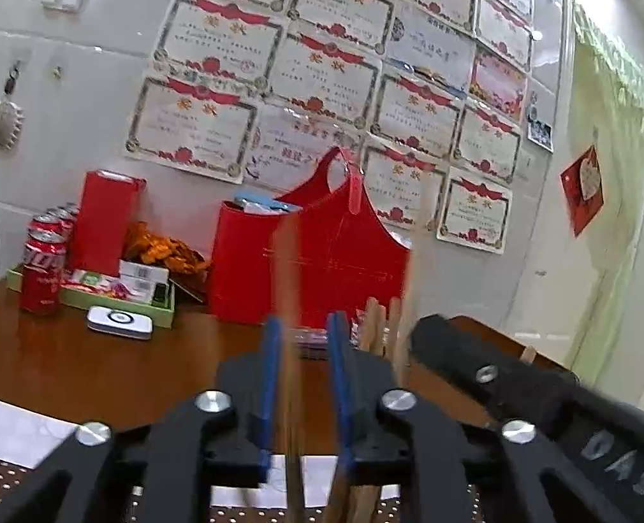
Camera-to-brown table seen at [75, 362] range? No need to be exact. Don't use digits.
thirty-nine centimetres

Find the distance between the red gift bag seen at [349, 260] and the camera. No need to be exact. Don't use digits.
seventy-six centimetres

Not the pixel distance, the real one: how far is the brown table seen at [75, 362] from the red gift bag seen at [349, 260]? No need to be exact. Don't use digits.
fifty-two centimetres

